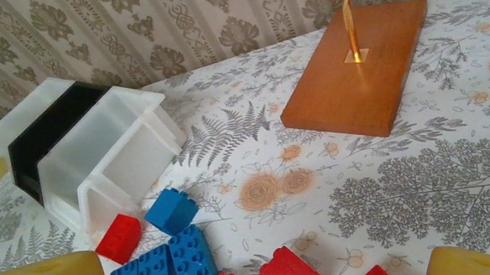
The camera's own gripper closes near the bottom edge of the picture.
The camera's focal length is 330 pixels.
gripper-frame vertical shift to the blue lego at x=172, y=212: 5 in down.
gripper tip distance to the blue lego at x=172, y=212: 10 in.
